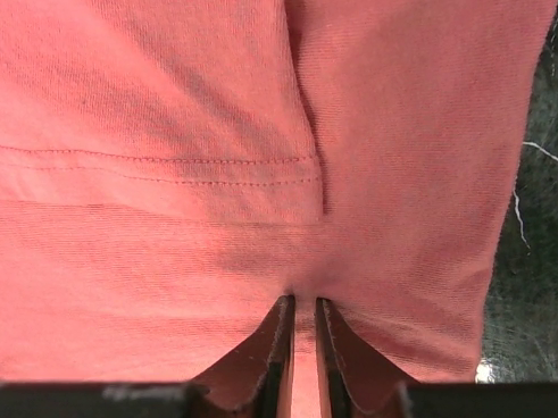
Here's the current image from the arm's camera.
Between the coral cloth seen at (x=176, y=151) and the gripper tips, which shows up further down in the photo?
the gripper tips

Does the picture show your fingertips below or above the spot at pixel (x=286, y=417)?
above

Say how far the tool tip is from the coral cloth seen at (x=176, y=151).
around 2.5 in

